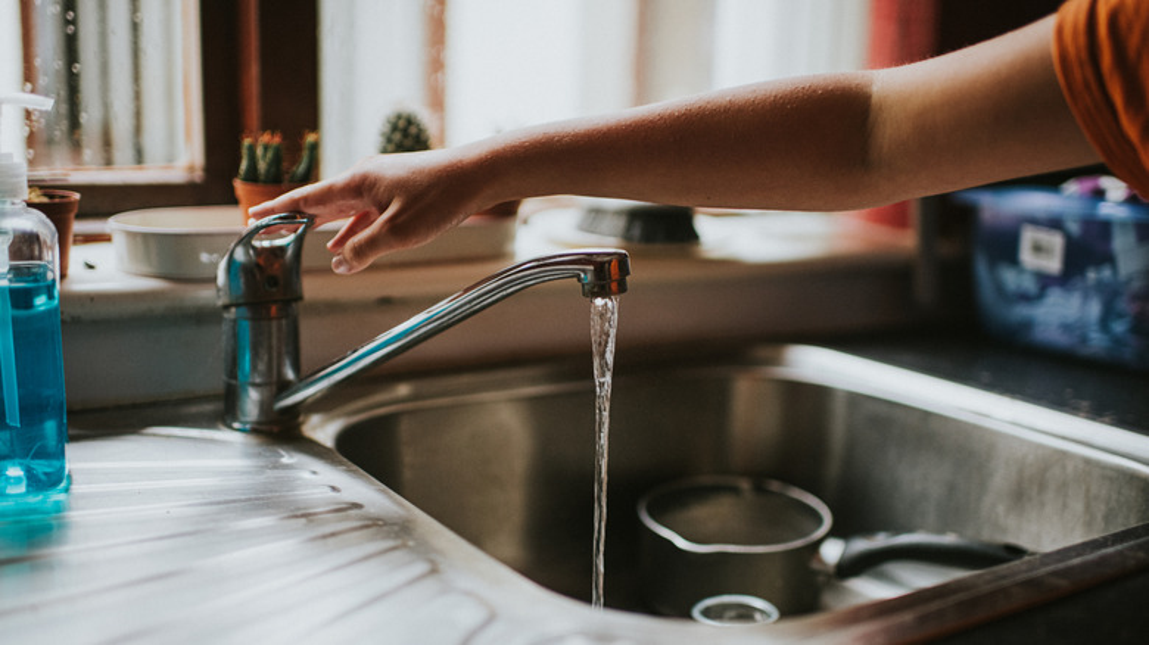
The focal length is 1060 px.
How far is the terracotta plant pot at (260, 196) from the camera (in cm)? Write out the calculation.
Edge pixels: (233, 186), (296, 187)
Physical size ~ 6.2 cm
Size in the image = sqrt((296 - 233)**2 + (187 - 186)**2) = 63 px
Depth = focal length * physical size / size in the image = 1060 * 6.2 / 63 = 104.3 cm
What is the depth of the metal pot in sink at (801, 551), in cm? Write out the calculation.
Edge pixels: (639, 551), (1028, 551)
Physical size ~ 37.0 cm
Size in the image = 1028 - 639 = 389 px
Depth = focal length * physical size / size in the image = 1060 * 37.0 / 389 = 100.8 cm
